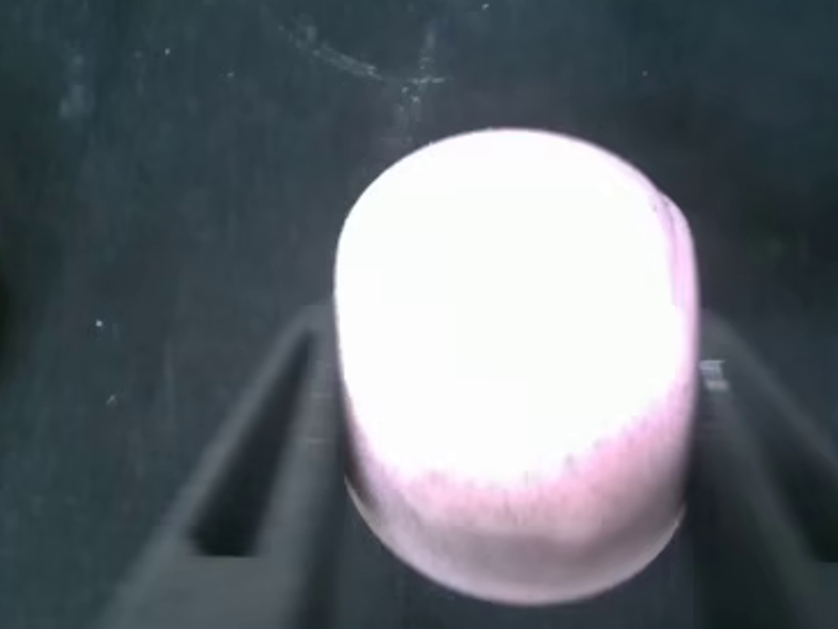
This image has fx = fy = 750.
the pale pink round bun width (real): 47 mm
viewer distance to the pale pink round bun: 91 mm
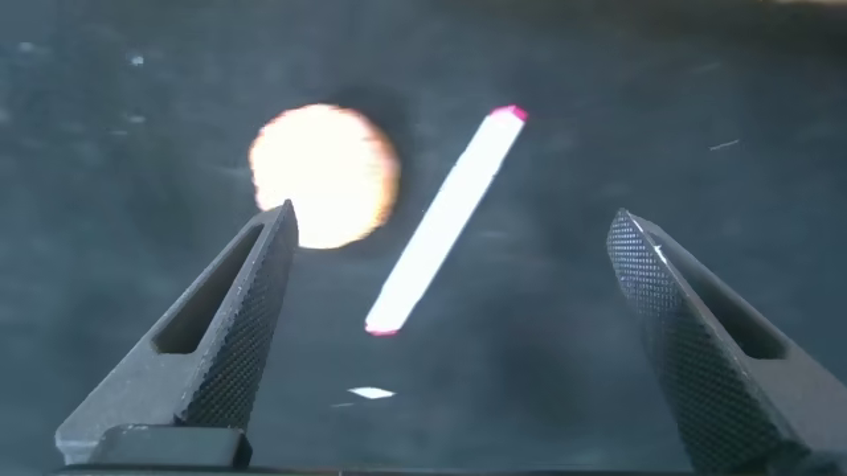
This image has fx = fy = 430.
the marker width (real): 24 mm
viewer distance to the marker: 253 mm
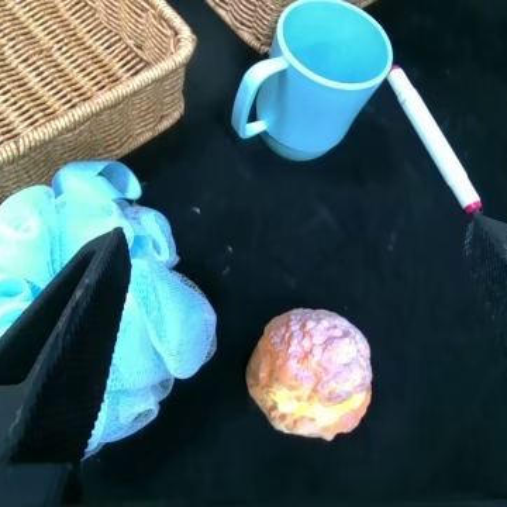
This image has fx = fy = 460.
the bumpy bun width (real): 74 mm
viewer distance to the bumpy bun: 248 mm
